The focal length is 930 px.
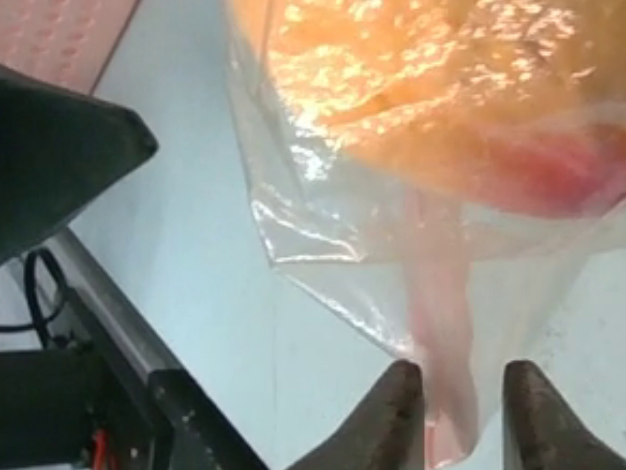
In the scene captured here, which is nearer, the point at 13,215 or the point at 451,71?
the point at 451,71

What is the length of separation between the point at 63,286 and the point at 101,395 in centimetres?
11.0

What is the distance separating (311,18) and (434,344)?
50 millimetres

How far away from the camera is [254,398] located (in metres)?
0.370

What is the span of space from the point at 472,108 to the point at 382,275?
1.30 inches

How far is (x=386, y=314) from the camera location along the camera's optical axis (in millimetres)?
140

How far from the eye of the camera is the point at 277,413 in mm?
352

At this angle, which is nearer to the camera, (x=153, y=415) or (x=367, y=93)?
(x=367, y=93)

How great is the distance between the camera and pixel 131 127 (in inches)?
10.00

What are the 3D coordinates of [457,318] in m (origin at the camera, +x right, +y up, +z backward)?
(0.022, -0.013, -0.137)

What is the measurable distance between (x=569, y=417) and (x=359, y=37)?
5.6 centimetres

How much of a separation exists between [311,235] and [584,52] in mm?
50

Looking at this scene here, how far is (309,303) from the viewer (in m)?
0.329

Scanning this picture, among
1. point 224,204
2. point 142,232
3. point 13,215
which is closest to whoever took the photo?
point 13,215

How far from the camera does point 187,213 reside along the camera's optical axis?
1.438 feet

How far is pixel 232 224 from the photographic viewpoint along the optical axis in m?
0.394

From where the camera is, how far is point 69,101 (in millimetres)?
259

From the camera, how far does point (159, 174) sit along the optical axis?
1.560 ft

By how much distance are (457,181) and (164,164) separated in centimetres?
36.2

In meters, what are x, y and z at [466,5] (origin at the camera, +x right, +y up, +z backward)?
(0.019, 0.028, -0.114)

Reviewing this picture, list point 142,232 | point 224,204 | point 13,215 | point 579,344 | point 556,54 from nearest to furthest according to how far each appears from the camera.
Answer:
point 556,54
point 579,344
point 13,215
point 224,204
point 142,232

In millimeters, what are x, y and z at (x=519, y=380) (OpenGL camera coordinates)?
(30, -21, -129)

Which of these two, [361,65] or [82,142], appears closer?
[361,65]
